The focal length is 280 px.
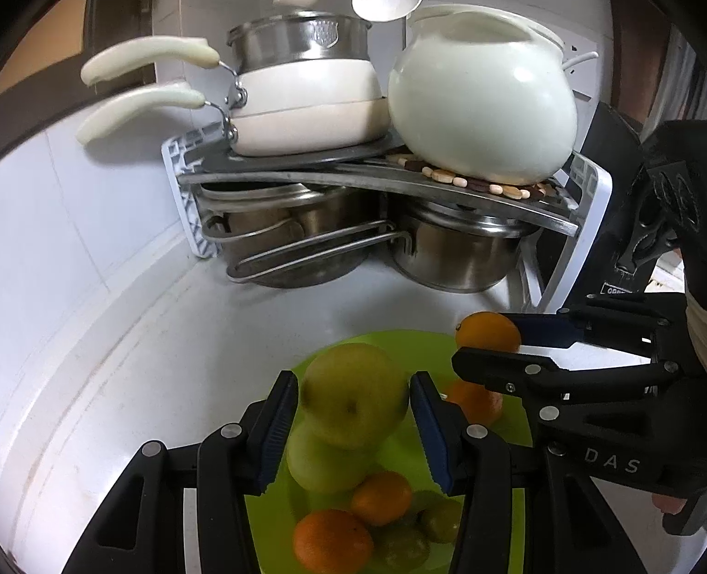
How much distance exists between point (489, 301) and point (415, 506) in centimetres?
21.5

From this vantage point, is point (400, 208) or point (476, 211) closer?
point (476, 211)

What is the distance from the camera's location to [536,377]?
86 mm

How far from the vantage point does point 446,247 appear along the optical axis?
0.251 meters

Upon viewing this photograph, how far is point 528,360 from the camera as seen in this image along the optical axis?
9.9 cm

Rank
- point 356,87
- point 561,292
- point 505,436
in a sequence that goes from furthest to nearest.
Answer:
point 356,87 > point 561,292 > point 505,436

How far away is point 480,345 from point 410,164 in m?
0.144

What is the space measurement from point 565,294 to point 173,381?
33.9cm

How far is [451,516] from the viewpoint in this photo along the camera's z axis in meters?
0.108

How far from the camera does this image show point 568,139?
0.449 feet

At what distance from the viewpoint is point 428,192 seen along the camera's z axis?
18.2 centimetres

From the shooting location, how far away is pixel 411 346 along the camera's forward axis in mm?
212

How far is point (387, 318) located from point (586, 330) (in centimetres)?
17.7

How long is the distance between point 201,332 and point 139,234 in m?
0.145

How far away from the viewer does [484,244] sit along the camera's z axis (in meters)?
0.240

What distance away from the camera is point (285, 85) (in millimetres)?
187

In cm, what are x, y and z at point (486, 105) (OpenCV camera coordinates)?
(7.9, -11.1, 13.1)

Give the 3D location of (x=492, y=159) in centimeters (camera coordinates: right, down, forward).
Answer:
(9.1, -8.5, 15.6)

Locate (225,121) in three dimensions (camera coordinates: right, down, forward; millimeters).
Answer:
(-124, -164, 222)

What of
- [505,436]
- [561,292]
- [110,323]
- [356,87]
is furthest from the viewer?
[110,323]

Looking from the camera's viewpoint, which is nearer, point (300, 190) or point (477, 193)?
point (477, 193)

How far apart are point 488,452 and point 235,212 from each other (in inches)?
9.63

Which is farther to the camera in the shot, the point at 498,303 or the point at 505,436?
the point at 498,303
